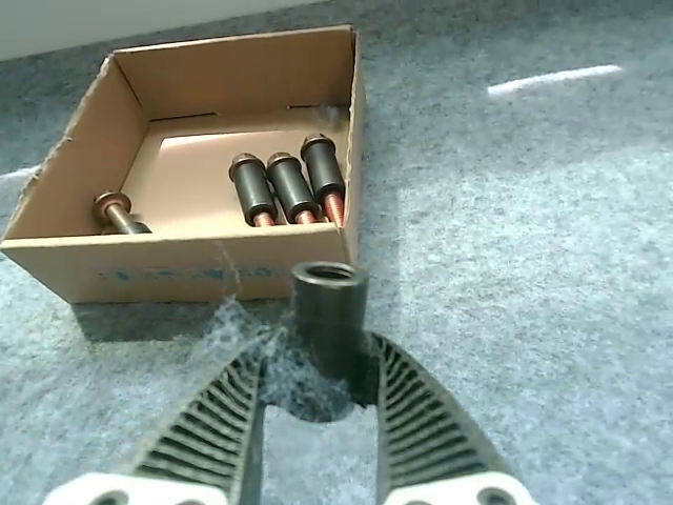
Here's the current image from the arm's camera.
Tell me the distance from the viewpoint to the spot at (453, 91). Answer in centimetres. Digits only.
31.1
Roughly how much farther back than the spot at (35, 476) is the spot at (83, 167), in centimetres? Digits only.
6.8
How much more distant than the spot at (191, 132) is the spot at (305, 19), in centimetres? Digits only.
7.3
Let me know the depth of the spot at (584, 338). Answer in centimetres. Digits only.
20.1
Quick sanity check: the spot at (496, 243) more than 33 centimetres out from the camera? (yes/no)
No.
